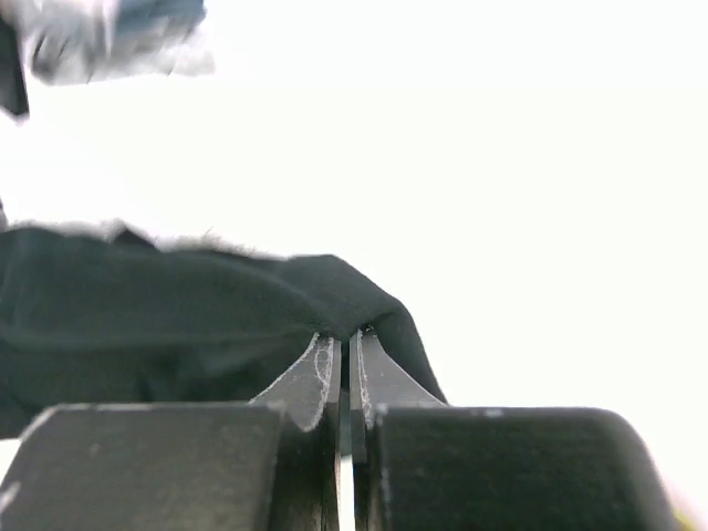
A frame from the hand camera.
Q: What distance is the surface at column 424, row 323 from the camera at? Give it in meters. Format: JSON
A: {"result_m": 0.608}
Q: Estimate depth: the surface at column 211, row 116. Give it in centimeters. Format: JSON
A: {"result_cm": 57.2}
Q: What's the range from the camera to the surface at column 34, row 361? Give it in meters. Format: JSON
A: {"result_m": 0.332}
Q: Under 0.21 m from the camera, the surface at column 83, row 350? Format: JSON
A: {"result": false}
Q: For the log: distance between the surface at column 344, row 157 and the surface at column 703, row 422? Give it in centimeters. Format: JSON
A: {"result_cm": 53.8}
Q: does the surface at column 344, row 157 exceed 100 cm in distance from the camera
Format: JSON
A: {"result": false}
